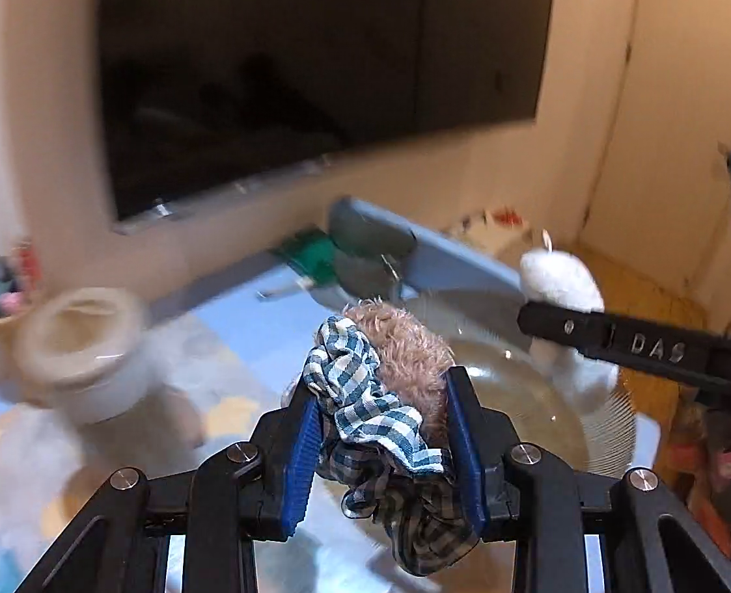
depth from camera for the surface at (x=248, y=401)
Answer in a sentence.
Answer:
The camera is 37.0cm from the surface at (x=248, y=401).
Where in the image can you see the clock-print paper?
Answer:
I don't see the clock-print paper anywhere in the frame.
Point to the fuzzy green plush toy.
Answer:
I don't see any fuzzy green plush toy in this image.
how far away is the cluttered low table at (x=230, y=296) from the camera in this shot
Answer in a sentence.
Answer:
Its depth is about 50.1cm.
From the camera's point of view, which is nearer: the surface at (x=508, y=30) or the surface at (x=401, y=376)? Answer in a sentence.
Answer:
That would be the surface at (x=401, y=376).
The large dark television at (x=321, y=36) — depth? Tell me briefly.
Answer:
36.0cm.
